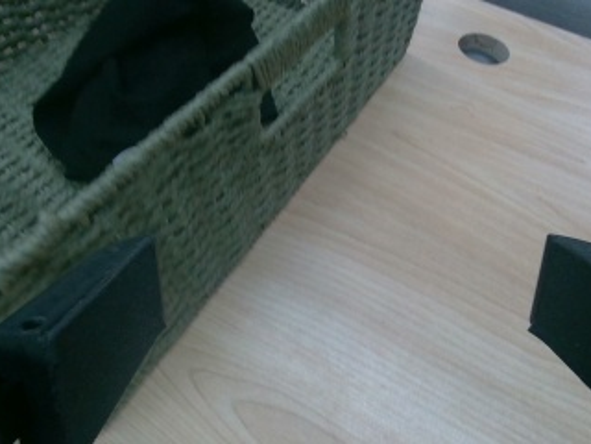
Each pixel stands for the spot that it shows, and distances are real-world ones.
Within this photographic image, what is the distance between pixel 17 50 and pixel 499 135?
392mm

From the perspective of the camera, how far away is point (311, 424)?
0.202 m

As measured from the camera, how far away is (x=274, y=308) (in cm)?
23.3

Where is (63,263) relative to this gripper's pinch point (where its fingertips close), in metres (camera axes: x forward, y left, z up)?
(0.012, 0.083, -0.006)

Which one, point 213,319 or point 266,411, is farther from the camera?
point 213,319

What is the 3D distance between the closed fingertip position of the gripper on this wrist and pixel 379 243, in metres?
0.152

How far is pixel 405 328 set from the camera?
22.9cm

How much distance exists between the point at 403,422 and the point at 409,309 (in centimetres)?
6.1

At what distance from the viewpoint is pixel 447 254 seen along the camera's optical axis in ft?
0.837

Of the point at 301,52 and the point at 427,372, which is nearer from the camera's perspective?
the point at 301,52

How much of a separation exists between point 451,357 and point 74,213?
19.9 cm

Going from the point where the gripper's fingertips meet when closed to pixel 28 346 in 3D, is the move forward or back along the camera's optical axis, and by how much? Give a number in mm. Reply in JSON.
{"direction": "back", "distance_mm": 56}

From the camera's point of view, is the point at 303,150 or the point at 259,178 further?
the point at 303,150

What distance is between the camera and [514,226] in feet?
0.880

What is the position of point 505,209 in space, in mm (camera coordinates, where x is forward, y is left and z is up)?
(275, -147, 8)

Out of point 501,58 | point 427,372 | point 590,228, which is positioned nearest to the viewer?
point 427,372

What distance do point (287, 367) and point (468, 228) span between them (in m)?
0.150

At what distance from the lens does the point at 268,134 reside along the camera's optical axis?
206 millimetres

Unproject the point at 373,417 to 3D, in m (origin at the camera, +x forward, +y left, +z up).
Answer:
(0.204, -0.041, -0.100)

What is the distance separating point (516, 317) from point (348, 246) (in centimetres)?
10.9

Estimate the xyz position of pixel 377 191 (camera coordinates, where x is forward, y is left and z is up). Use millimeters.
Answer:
(280, -58, 21)

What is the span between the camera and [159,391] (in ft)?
0.681

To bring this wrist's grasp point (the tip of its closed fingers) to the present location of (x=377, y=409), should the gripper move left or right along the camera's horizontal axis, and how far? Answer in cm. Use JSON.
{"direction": "right", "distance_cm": 2.9}

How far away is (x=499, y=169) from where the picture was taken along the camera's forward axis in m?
0.295

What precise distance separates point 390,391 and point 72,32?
0.380 meters

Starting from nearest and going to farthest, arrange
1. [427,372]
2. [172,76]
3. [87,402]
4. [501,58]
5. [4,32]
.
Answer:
[87,402] → [427,372] → [172,76] → [4,32] → [501,58]

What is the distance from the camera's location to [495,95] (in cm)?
34.0
